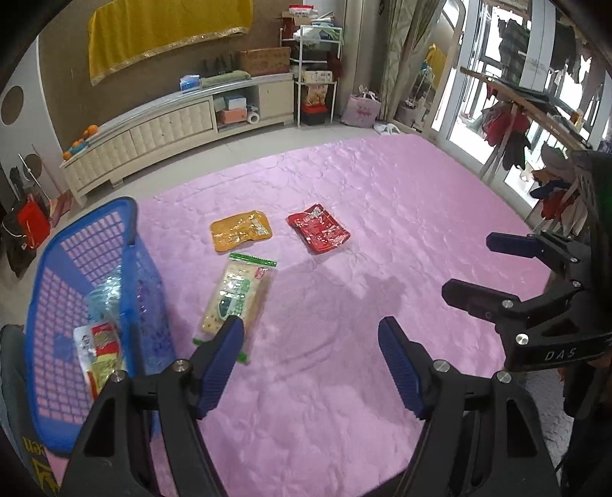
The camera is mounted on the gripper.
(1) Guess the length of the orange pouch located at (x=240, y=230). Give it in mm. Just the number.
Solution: 89
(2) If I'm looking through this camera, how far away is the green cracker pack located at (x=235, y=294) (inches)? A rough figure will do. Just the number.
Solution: 10
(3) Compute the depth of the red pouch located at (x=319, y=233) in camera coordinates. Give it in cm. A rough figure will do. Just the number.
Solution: 33
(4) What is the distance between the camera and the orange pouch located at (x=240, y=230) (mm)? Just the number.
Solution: 333
